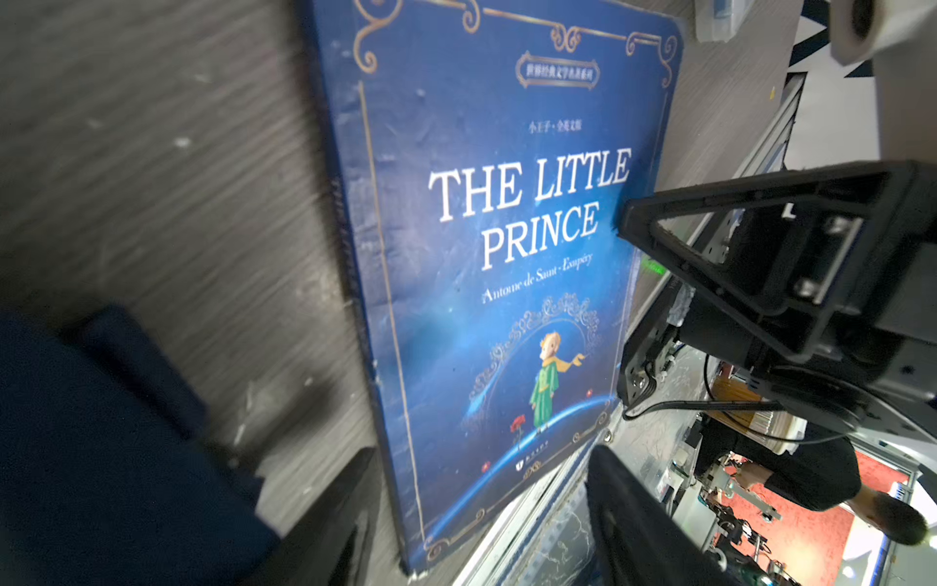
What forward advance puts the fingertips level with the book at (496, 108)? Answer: The book at (496, 108) is 4.8 cm ahead.
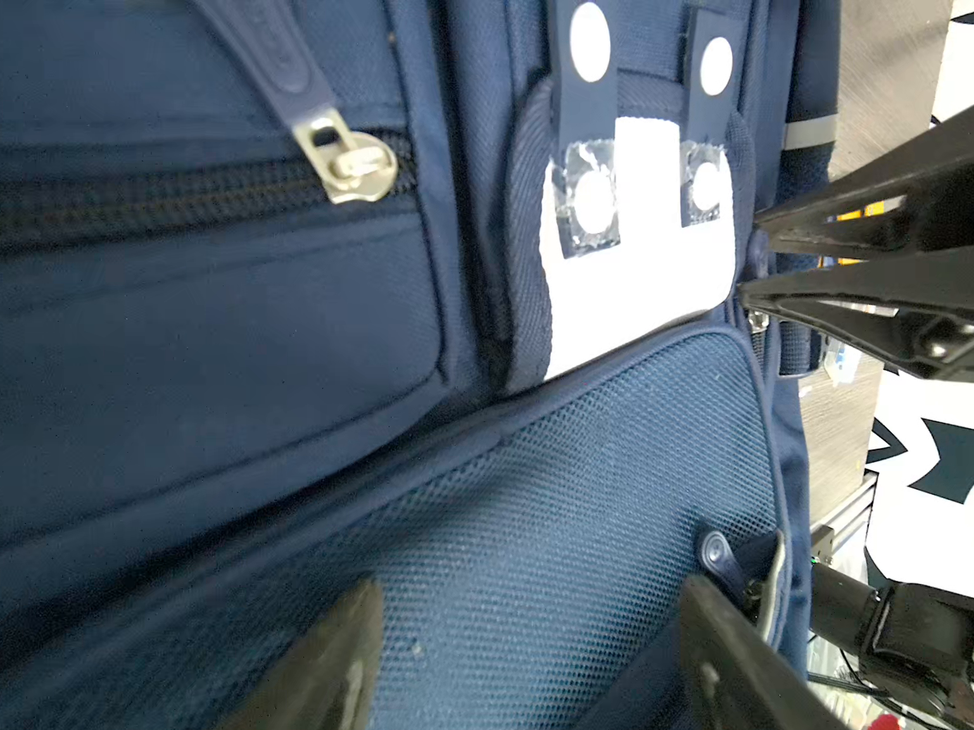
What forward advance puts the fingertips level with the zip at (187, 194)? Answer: The zip at (187, 194) is 1.6 cm ahead.
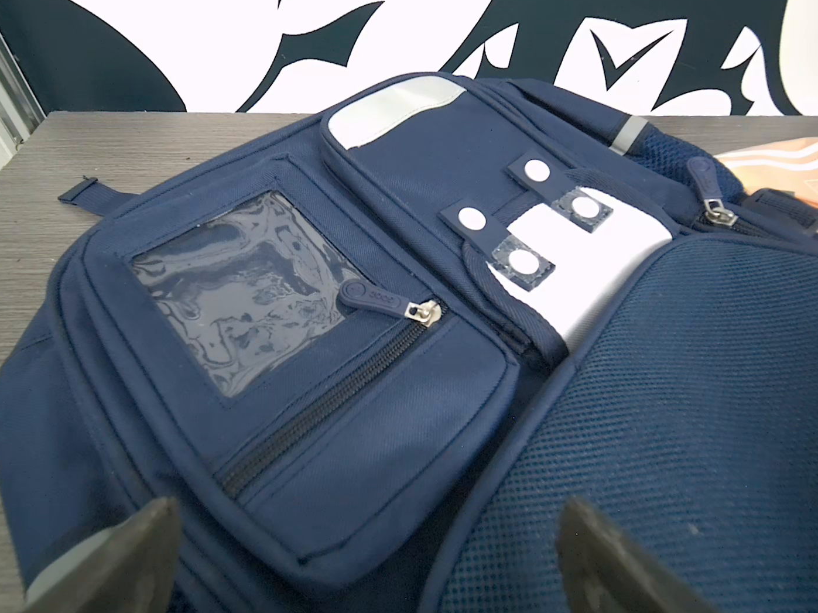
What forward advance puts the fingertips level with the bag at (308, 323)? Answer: The bag at (308, 323) is 8.5 cm ahead.
